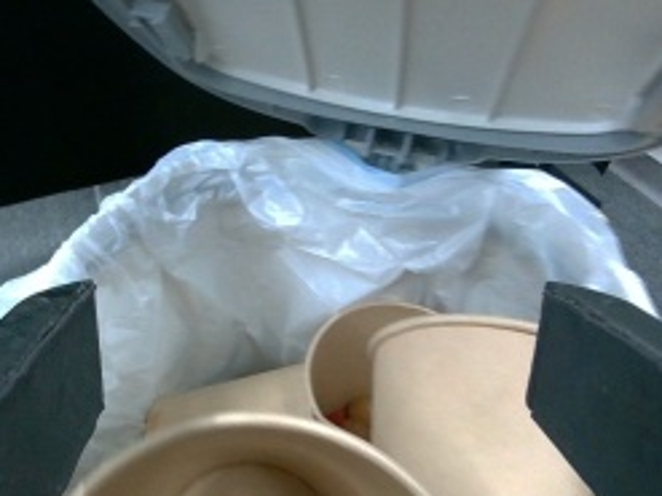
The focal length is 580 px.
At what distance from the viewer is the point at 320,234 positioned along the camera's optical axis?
0.239 meters

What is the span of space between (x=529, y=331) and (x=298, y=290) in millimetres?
114

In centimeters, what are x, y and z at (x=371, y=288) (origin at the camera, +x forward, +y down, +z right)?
(23.9, 1.6, 1.6)

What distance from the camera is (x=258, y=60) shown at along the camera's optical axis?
0.711 feet

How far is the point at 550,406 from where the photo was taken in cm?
9.7

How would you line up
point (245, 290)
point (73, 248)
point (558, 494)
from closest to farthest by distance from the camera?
point (558, 494), point (73, 248), point (245, 290)

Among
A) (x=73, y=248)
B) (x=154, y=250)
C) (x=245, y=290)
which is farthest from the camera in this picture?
(x=245, y=290)

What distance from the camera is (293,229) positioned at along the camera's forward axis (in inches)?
9.50

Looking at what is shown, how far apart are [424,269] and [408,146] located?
0.157ft

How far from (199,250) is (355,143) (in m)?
0.077

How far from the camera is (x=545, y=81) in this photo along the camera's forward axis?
0.189 metres

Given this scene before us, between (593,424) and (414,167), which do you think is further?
(414,167)

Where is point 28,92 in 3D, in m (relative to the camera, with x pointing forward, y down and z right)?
(0.907, -0.254, -0.492)

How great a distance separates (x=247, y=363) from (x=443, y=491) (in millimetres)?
150

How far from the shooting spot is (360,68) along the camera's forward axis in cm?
20.7

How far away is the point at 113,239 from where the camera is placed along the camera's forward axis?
0.680ft

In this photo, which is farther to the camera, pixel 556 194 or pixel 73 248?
pixel 556 194

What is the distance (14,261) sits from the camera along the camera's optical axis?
1351 mm

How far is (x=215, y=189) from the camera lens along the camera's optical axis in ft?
0.779

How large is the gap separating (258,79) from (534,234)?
0.389 ft

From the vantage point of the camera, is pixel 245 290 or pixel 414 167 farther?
pixel 245 290

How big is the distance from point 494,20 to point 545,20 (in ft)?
0.042

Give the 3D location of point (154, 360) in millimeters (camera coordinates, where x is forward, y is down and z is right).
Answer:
(239, 48, -75)
